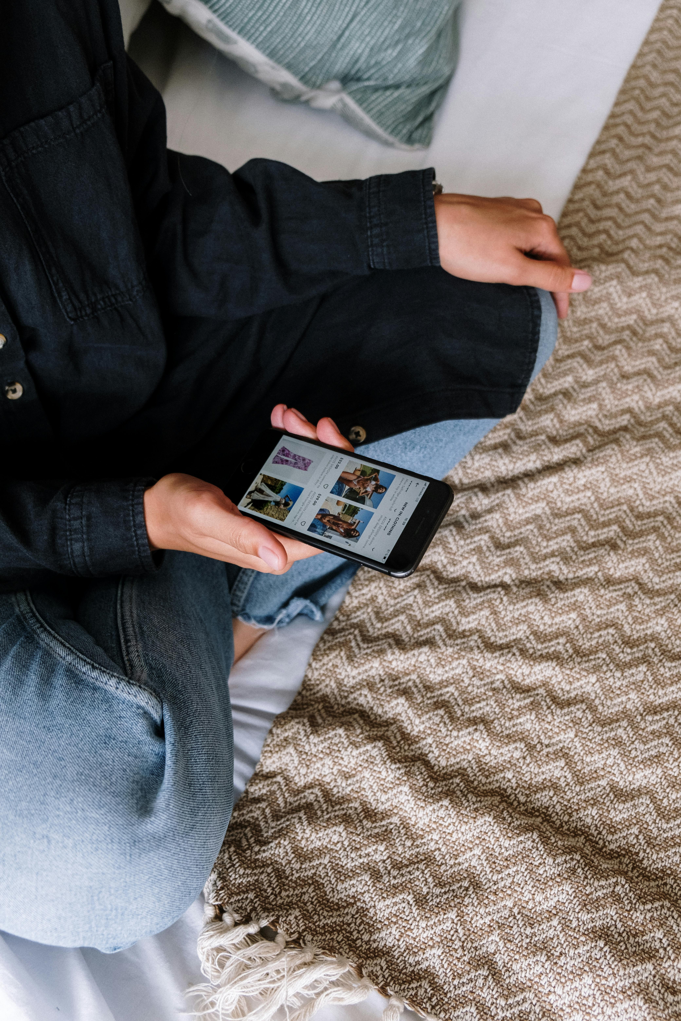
> How far does the black smartphone at (339, 500) extend at its longest, in cm? Leave out the unit.
14.3
> How far do you reckon the jacket cuff at (108, 529) is from the black smartphone at (339, 500), in cm? Leave out the unit.
15.7
> Do you know how wide the jacket sleeve at (260, 220) is, in cm? Leave out the unit.
12.0
> How far away from the viewer does the jacket cuff at (108, 529) sit, in cm? Leave out the unit.
64.6
